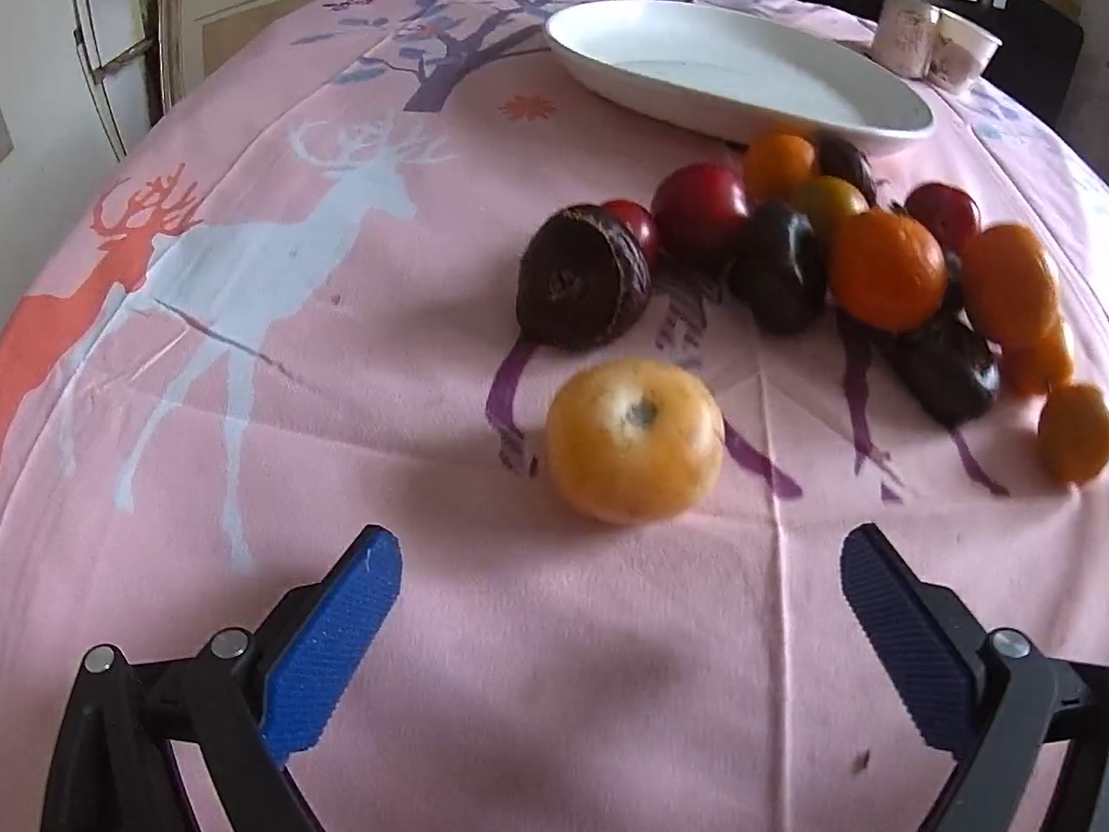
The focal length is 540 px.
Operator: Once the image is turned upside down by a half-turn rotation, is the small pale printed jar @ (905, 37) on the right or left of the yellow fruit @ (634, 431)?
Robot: Left
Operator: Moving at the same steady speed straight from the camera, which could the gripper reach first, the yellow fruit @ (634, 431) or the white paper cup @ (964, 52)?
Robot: The yellow fruit
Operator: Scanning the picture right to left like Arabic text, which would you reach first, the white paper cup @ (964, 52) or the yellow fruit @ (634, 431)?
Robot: The white paper cup
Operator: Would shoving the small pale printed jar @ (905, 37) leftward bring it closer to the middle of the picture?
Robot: Yes
